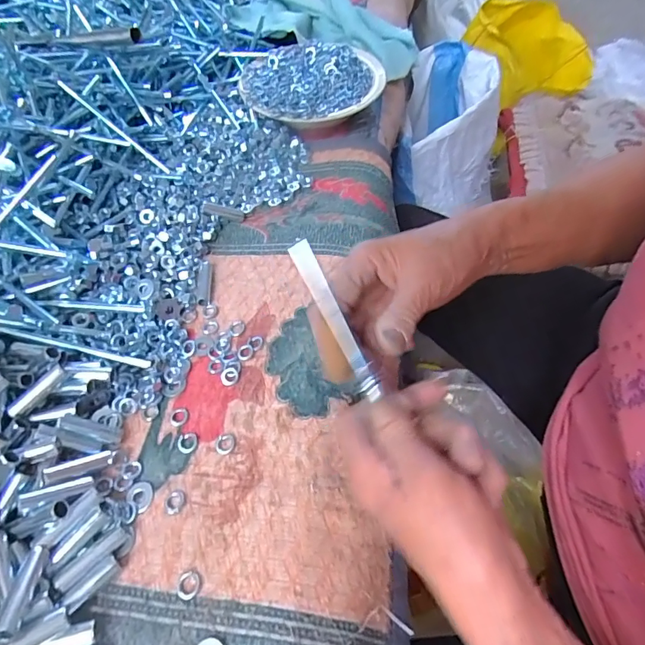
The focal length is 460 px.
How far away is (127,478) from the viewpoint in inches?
12.23

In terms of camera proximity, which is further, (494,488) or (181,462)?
(181,462)

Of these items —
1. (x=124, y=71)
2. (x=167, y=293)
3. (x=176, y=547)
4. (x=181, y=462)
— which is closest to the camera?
(x=176, y=547)

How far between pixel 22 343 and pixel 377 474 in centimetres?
27.5

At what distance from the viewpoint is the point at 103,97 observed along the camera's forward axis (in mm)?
456

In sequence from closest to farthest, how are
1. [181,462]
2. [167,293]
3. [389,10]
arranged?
[181,462]
[167,293]
[389,10]

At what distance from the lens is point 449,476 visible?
9.55 inches

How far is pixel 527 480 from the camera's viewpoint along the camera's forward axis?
0.59 metres

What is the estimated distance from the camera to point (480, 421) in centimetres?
63.4

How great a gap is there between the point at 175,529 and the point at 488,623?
18.2 centimetres

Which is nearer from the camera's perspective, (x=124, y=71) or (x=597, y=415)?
(x=597, y=415)

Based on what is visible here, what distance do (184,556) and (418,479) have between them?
0.495ft

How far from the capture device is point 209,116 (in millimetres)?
497

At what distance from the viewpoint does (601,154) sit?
797 mm

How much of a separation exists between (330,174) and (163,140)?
183 mm

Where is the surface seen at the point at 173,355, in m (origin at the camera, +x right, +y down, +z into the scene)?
(-0.119, 0.026, 0.366)

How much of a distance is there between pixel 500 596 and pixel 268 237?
12.79 inches

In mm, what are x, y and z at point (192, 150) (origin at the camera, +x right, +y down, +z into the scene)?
(-137, -181, 467)

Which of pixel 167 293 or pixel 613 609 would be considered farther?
pixel 167 293

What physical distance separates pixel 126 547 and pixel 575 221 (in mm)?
375

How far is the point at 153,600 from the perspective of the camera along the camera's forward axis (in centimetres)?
27.1

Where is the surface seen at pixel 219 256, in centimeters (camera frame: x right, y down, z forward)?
(-9.8, -6.3, 42.9)

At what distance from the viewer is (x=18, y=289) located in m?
0.35
